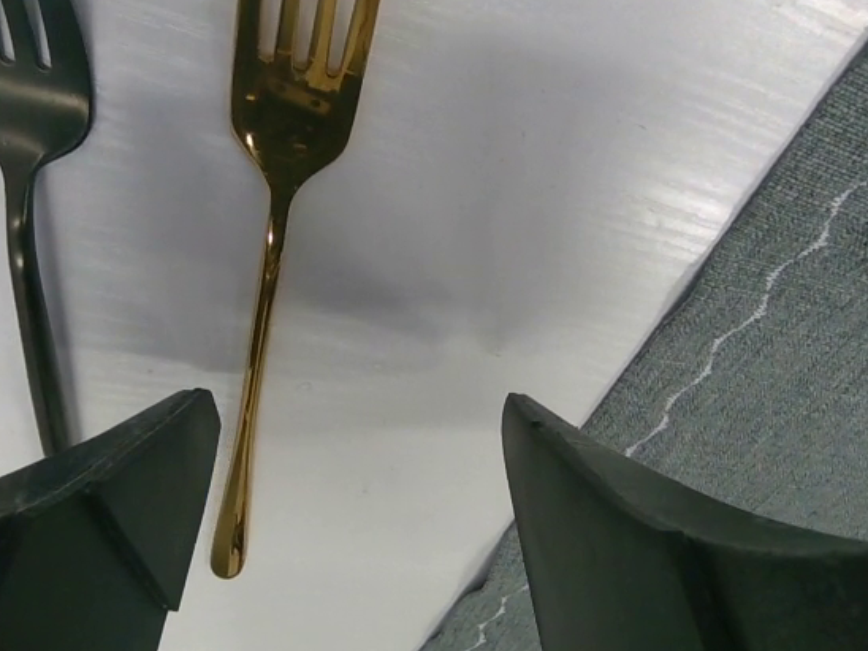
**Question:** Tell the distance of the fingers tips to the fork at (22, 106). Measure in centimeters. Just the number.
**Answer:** 9.1

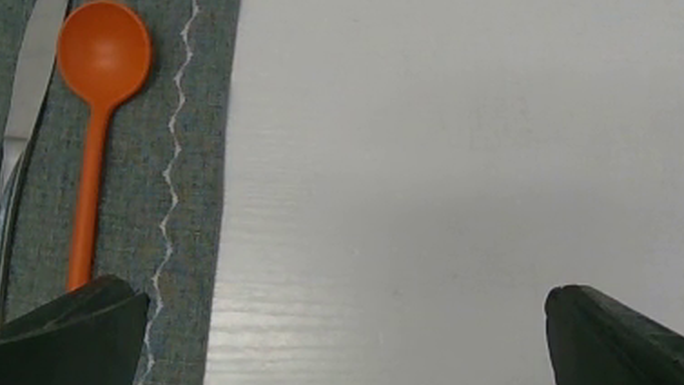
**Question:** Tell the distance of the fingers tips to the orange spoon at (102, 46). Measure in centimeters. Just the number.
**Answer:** 20.7

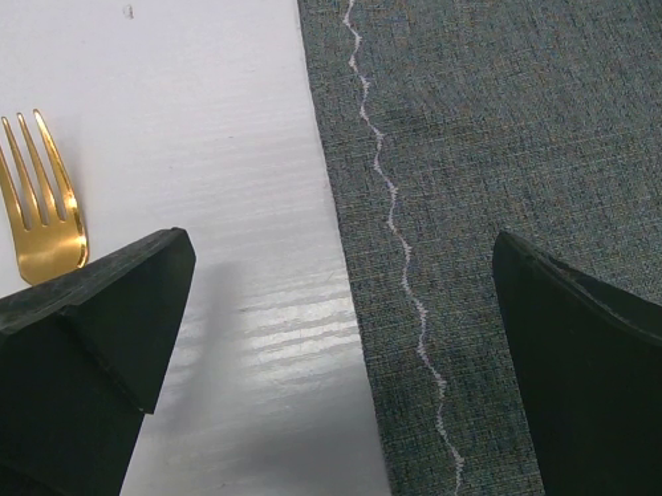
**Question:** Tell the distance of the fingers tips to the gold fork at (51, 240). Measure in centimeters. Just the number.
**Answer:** 10.3

